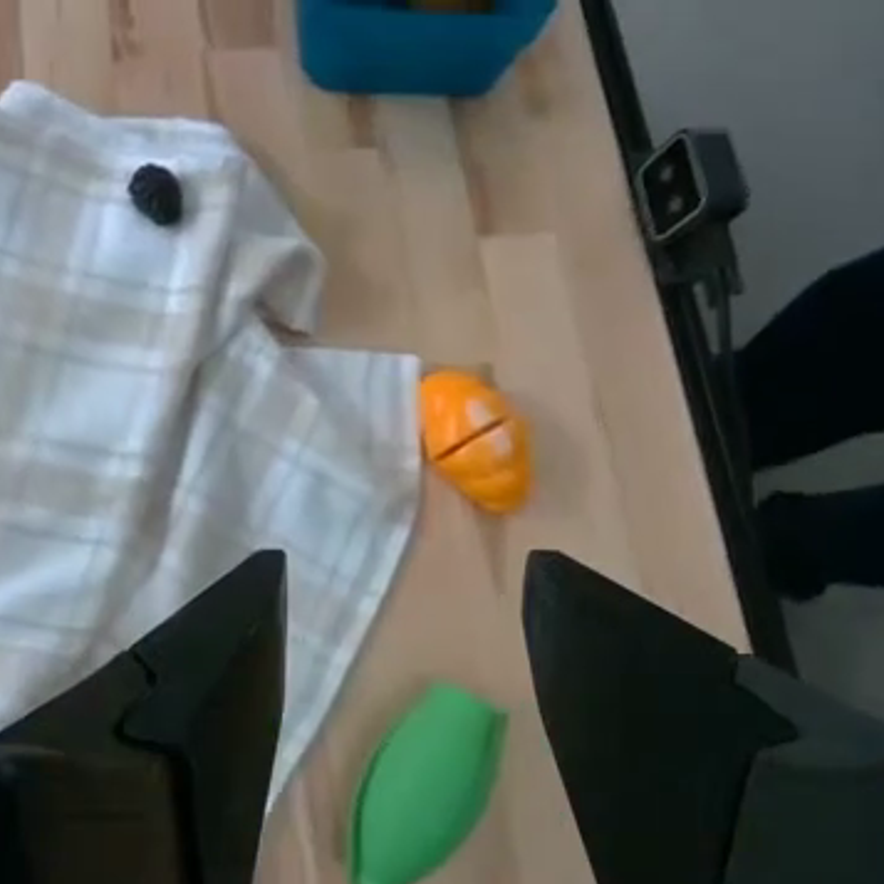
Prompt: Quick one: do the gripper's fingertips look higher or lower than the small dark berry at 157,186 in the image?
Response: Lower

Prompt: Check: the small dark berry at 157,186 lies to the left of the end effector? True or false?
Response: True

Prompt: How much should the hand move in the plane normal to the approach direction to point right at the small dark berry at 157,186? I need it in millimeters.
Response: left: 96, then up: 45

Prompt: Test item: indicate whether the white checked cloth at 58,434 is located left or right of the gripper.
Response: left

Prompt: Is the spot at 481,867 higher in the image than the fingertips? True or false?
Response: False

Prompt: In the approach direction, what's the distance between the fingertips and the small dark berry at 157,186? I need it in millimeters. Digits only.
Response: 280

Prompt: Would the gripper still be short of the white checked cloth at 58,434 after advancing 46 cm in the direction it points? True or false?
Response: False

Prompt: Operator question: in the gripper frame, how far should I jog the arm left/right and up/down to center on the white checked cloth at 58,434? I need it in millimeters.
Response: left: 136, then down: 56

